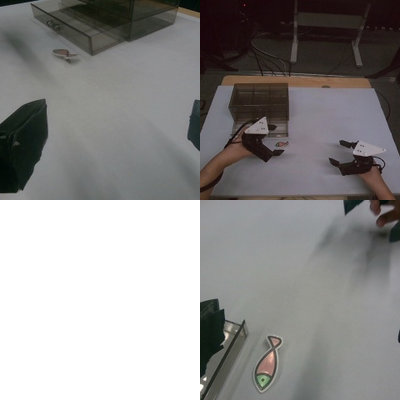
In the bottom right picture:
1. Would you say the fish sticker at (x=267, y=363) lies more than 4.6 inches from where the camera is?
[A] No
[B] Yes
[B] Yes
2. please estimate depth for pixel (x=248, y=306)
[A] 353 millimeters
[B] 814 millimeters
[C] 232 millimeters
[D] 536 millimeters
[C] 232 millimeters
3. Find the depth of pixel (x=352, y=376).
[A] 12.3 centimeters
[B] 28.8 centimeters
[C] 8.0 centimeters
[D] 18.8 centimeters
[D] 18.8 centimeters
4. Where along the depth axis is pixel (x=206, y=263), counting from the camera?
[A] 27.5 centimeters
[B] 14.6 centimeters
[A] 27.5 centimeters
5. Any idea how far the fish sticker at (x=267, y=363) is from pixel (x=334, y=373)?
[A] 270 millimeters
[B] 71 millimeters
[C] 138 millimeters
[B] 71 millimeters
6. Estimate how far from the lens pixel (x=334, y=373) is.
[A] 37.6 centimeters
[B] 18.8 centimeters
[B] 18.8 centimeters
